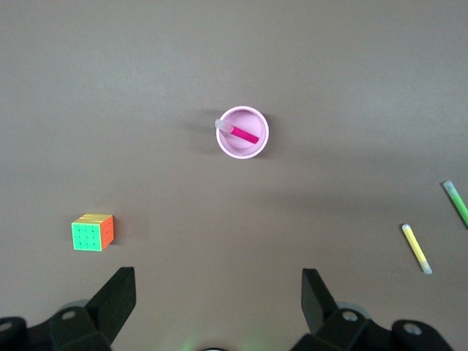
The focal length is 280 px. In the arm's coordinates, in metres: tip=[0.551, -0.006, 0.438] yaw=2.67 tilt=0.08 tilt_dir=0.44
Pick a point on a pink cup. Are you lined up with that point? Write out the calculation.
Pink cup: at (244, 117)
Going straight down, the gripper lands at: (241, 176)
Offset right in the picture ~ 0.010 m
Offset up in the picture ~ 0.122 m
Picture right, in the arm's axes = (cos(yaw), sin(yaw)) = (cos(2.67), sin(2.67)) = (-0.891, 0.454)
Picture up, in the arm's axes = (-sin(yaw), cos(yaw)) = (-0.454, -0.891)
Move = offset right * picture right + offset up * picture up = 0.010 * (-0.891, 0.454) + 0.122 * (-0.454, -0.891) = (-0.064, -0.104) m
Target = tip + move = (0.551, -0.006) + (-0.064, -0.104) = (0.487, -0.110) m
Distance to move = sqrt((-0.064)**2 + (-0.104)**2) = 0.122 m
Lined up (within 0.02 m)? 0.122 >= 0.02, so no
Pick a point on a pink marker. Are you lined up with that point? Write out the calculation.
Pink marker: at (223, 126)
Going straight down, the gripper lands at: (241, 176)
Offset right in the picture ~ -0.024 m
Offset up in the picture ~ 0.102 m
Picture right, in the arm's axes = (cos(yaw), sin(yaw)) = (cos(2.67), sin(2.67)) = (-0.891, 0.454)
Picture up, in the arm's axes = (-sin(yaw), cos(yaw)) = (-0.454, -0.891)
Move = offset right * picture right + offset up * picture up = -0.024 * (-0.891, 0.454) + 0.102 * (-0.454, -0.891) = (-0.025, -0.102) m
Target = tip + move = (0.551, -0.006) + (-0.025, -0.102) = (0.526, -0.108) m
Distance to move = sqrt((-0.025)**2 + (-0.102)**2) = 0.105 m
Lined up (within 0.02 m)? 0.105 >= 0.02, so no
